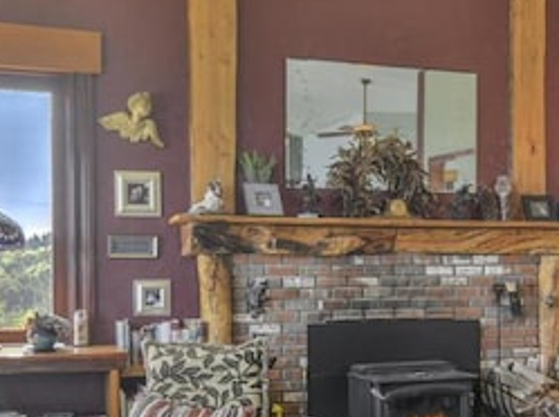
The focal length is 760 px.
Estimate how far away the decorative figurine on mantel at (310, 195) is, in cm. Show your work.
Opposite edges: (309, 172), (309, 217)
Actual size ~ 25.4 cm
Size in the image = 217 - 172 = 45 px
Depth = focal length * actual size / size in the image = 760 * 25.4 / 45 = 429.0 cm
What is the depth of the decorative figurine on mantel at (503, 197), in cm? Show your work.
Opposite edges: (503, 174), (503, 220)
Actual size ~ 28.1 cm
Size in the image = 220 - 174 = 46 px
Depth = focal length * actual size / size in the image = 760 * 28.1 / 46 = 464.3 cm
